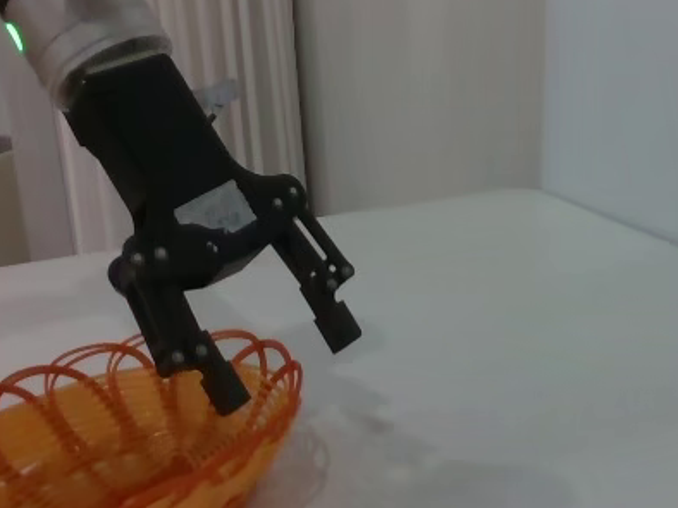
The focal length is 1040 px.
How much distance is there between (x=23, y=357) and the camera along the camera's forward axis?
23.04 inches

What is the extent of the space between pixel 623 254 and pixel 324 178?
1.052 meters

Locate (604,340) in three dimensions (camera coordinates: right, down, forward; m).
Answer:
(0.143, 0.046, 0.553)

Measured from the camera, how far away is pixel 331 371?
0.538 metres

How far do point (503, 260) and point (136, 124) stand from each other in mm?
366

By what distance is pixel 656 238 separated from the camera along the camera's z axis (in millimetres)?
714

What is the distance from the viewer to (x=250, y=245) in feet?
1.263

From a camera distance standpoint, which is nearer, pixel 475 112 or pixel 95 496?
pixel 95 496

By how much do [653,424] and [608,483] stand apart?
0.058m

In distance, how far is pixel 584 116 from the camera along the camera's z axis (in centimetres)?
77.7

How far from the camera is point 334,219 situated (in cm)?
82.3

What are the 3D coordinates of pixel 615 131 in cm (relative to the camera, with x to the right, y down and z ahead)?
(19.9, -8.8, 74.1)

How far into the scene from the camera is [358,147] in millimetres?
1517

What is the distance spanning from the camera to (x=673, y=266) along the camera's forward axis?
2.159 ft

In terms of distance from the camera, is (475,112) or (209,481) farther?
(475,112)

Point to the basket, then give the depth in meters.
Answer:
(86, 476), 0.441 meters

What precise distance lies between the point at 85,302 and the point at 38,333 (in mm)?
53
